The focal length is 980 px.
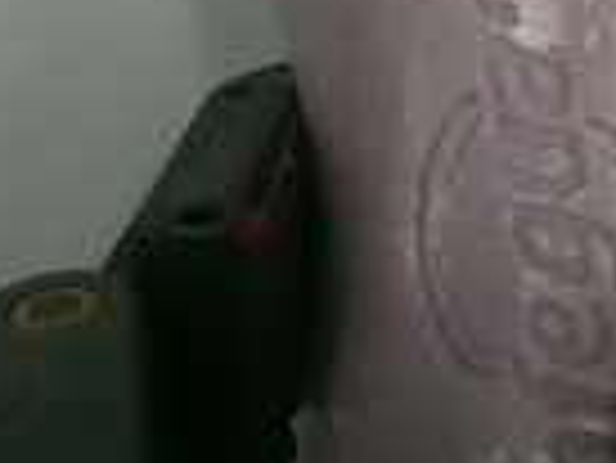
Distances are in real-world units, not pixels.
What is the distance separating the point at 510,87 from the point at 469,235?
0.011m

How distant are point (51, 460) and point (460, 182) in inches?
1.27

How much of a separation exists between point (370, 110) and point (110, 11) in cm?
5.3

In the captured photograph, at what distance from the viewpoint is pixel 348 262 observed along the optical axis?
7.7 cm

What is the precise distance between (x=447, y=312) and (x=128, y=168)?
5.8 cm

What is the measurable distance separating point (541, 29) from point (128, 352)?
0.036 meters

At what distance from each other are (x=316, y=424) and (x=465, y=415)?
0.048 ft

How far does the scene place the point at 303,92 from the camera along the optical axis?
0.082 metres

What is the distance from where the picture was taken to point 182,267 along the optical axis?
2.76 inches

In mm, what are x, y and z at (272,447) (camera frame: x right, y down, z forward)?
(-2, 16, 77)

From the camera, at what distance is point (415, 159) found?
71 mm

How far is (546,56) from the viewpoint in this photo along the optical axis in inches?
2.67

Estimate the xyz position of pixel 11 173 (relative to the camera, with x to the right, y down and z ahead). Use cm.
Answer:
(-3.5, -0.7, 12.0)

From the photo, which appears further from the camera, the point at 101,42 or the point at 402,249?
the point at 101,42

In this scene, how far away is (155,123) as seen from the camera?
117mm

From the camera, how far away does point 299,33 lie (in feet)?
0.263

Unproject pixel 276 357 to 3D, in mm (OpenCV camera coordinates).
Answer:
(-2, 10, 78)

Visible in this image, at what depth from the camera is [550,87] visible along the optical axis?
0.068 meters

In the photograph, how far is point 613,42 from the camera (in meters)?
0.067
